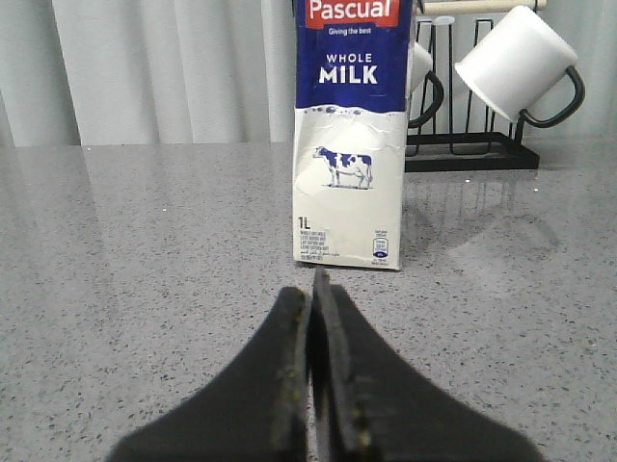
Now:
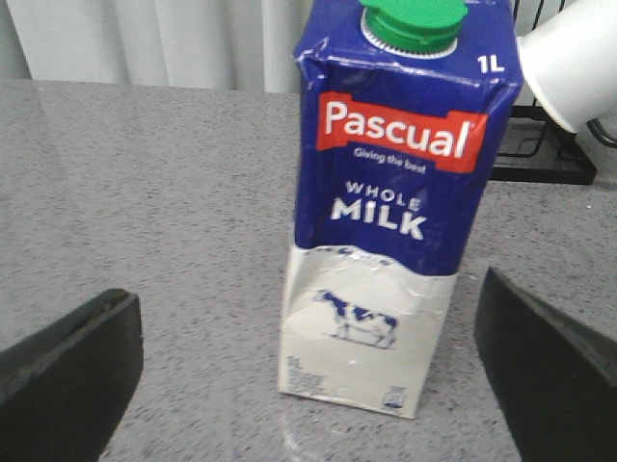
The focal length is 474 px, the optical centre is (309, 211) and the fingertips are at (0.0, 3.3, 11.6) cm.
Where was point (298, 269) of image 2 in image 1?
[300, 128]
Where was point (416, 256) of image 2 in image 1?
[375, 98]
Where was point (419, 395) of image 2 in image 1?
[399, 241]
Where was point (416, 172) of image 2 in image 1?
[366, 34]
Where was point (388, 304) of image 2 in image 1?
[362, 145]
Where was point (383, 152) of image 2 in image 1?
[345, 27]
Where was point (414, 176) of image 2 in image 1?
[365, 37]
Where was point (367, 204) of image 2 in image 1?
[341, 68]
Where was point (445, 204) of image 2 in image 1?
[385, 52]
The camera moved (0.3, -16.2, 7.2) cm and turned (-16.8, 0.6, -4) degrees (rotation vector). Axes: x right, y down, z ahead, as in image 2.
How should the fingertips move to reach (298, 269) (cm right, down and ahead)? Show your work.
In image 1: (300, 128)
Lens distortion: small
Without the rotation = (300, 128) rotated by (16.8, -0.6, 4) degrees = (305, -28)
Parallax in y = -28 − 269 = -297 px
Pixels from centre = -28 − 211 = -239 px
Depth = (focal length × move down − pixels from centre × move ahead) / parallax = (474 × (-16.2) − (-239) × 7.2) / (-297) = (-7678.8 − (-1720.8)) / (-297) = -5958 / (-297) = 20.1 cm
Right of the camera = (x − centre x) × depth / focal length = (298 − 309) × 20.1 / 474 = -0.5 cm
Down from the camera = (y − centre y) × depth / focal length = (269 − 211) × 20.1 / 474 = 2.5 cm
Offset = (right, down, depth) − fingertips = (-0.5, 2.5, 20.1) − (0.0, 3.3, 11.6) = (-0.5, -0.8, 8.5) cm
Between the fingers? no
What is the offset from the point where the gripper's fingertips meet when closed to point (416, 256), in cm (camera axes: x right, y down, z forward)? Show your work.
In image 1: (375, 98)
Lens distortion: small
Without the rotation = (375, 98) rotated by (16.8, -0.6, 4) degrees = (392, -59)
Parallax in y = -59 − 256 = -315 px
Pixels from centre = -59 − 211 = -270 px
Depth = (focal length × move down − pixels from centre × move ahead) / parallax = (474 × (-16.2) − (-270) × 7.2) / (-315) = (-7678.8 − (-1944)) / (-315) = -5734.8 / (-315) = 18.2 cm
Right of the camera = (x − centre x) × depth / focal length = (416 − 309) × 18.2 / 474 = 4.1 cm
Down from the camera = (y − centre y) × depth / focal length = (256 − 211) × 18.2 / 474 = 1.7 cm
Offset = (right, down, depth) − fingertips = (4.1, 1.7, 18.2) − (0.0, 3.3, 11.6) = (4.1, -1.6, 6.6) cm
Between the fingers? no
